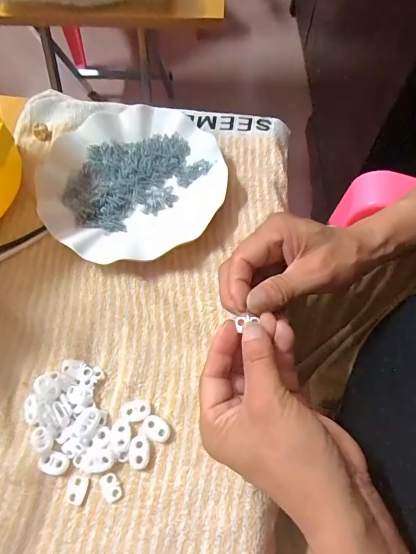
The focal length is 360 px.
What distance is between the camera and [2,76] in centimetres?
117.5

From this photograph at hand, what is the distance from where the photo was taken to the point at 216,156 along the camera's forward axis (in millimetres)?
369

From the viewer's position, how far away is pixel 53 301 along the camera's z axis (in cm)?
32.9

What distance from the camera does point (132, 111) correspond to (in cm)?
39.6

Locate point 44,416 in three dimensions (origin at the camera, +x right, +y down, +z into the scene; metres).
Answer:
(-0.126, 0.108, 0.279)

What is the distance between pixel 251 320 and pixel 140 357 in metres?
0.104

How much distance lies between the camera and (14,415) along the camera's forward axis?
0.951 ft

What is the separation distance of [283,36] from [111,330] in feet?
3.669

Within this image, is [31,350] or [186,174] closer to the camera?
[31,350]

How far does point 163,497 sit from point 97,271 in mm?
196

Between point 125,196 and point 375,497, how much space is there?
0.317 metres

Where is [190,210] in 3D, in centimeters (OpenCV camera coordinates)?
(-1.7, -6.6, 35.8)

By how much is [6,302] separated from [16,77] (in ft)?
3.889

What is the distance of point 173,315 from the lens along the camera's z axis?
31.8cm

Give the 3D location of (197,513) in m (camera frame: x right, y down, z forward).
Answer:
(-0.008, 0.172, 0.262)

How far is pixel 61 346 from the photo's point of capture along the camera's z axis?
0.312m

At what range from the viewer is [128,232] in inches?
13.83

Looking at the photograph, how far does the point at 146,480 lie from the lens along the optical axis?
0.892ft

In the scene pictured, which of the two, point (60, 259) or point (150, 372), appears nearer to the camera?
point (150, 372)

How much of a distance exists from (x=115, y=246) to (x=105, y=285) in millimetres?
37

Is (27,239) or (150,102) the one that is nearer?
(27,239)

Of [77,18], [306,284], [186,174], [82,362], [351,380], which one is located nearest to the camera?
[306,284]

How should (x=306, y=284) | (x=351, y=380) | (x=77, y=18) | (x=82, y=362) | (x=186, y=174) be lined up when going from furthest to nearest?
(x=77, y=18) → (x=186, y=174) → (x=351, y=380) → (x=82, y=362) → (x=306, y=284)
